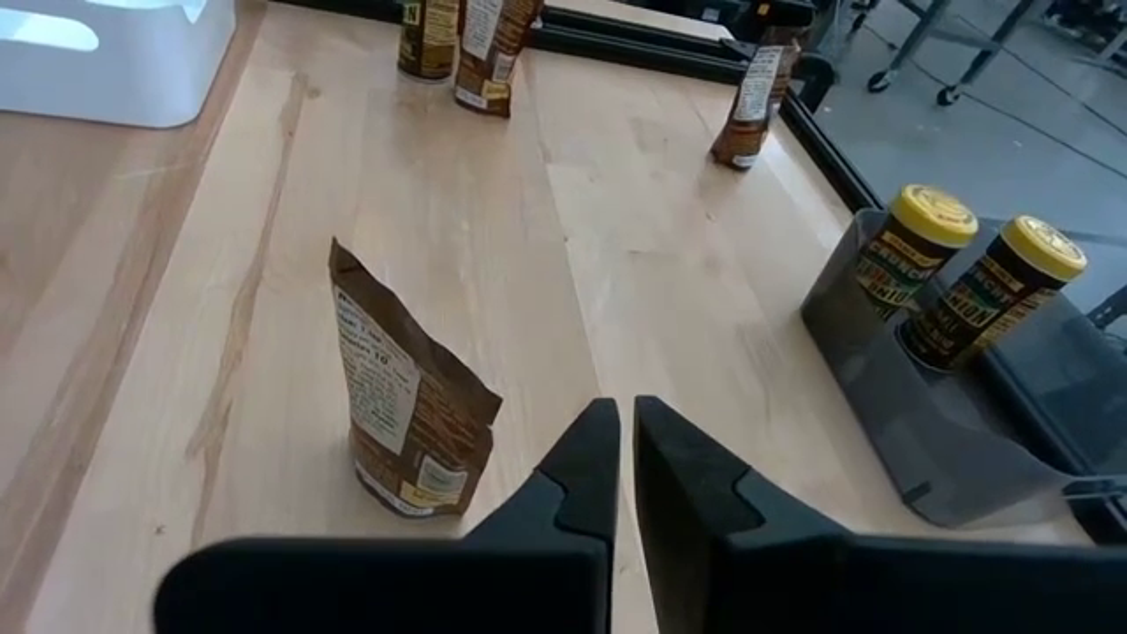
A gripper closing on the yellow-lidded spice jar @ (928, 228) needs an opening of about 45 millimetres.
